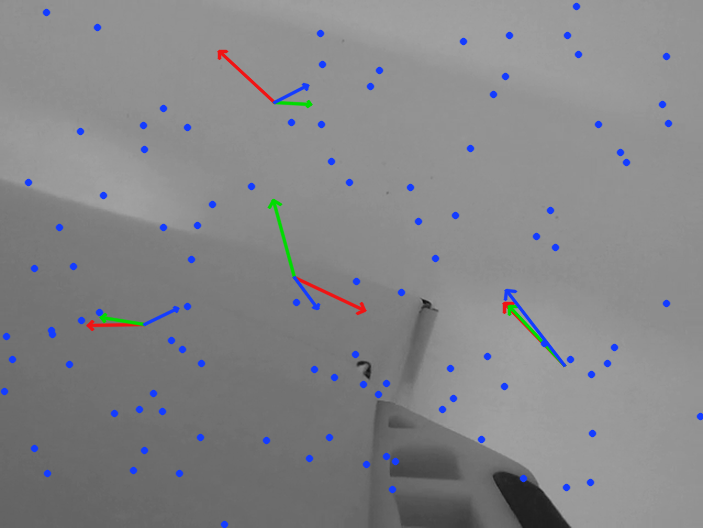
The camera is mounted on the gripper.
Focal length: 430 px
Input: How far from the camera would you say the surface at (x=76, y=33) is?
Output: 0.289 m.
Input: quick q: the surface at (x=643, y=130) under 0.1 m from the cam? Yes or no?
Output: No.
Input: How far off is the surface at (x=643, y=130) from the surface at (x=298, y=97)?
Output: 0.208 m.
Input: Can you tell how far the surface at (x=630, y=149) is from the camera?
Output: 0.248 m.
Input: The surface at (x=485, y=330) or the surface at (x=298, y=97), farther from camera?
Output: The surface at (x=298, y=97).
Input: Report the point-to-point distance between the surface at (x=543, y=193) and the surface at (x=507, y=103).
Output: 0.060 m.
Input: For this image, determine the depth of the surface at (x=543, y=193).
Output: 0.247 m.
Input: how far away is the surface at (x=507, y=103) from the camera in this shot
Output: 0.260 m.
